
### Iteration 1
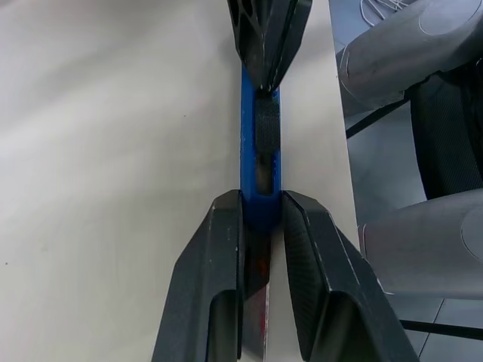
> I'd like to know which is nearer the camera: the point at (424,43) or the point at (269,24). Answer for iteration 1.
the point at (269,24)

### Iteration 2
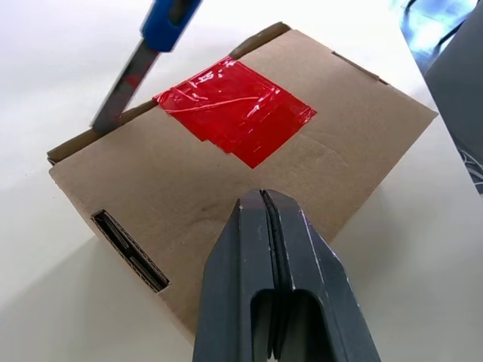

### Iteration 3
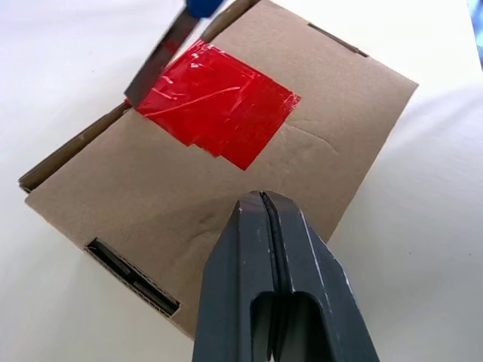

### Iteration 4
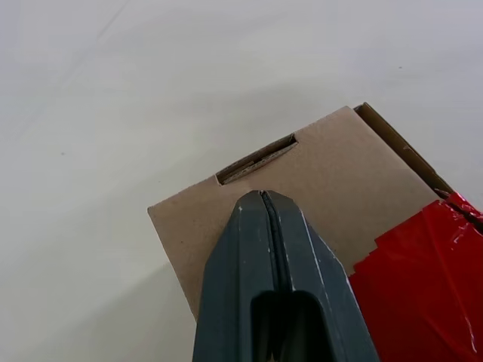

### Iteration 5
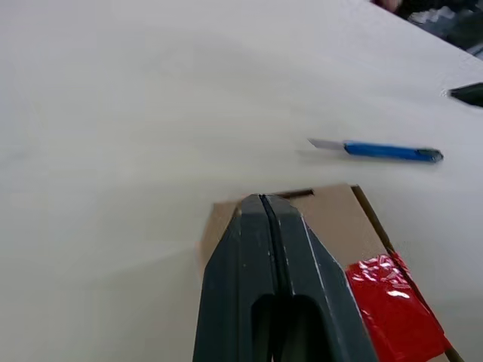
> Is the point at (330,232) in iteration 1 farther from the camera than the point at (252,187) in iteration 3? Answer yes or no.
no
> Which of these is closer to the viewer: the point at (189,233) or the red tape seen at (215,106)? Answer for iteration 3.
the point at (189,233)

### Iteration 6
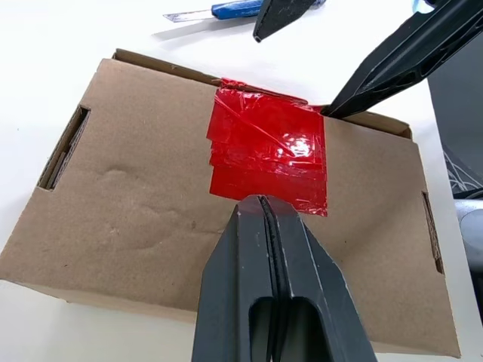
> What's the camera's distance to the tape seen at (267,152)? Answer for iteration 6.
0.120 m
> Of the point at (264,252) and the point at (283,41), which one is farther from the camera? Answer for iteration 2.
the point at (283,41)
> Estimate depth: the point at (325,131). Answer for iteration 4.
0.116 m
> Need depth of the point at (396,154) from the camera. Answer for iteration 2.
0.129 m
